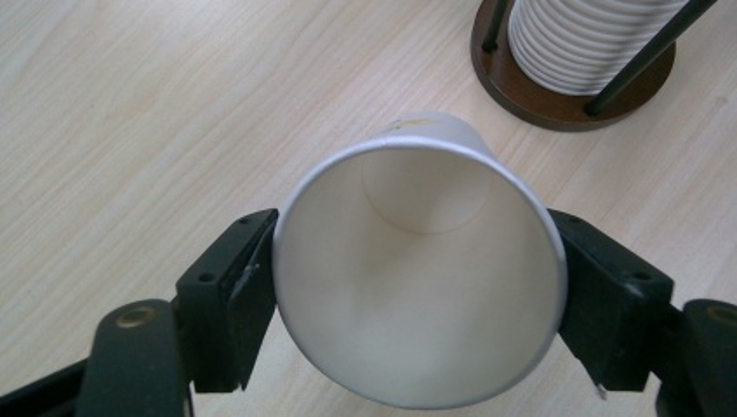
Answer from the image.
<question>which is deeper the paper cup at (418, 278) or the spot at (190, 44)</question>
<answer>the spot at (190, 44)</answer>
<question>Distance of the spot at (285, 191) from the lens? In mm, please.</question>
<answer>about 206 millimetres</answer>
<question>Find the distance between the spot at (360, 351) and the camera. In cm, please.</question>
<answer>about 9.3 centimetres</answer>
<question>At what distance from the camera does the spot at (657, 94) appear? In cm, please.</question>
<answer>about 20.9 centimetres</answer>
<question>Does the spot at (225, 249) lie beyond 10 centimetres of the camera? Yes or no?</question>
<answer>no</answer>
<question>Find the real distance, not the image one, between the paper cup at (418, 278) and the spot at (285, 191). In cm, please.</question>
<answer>about 10.8 centimetres</answer>
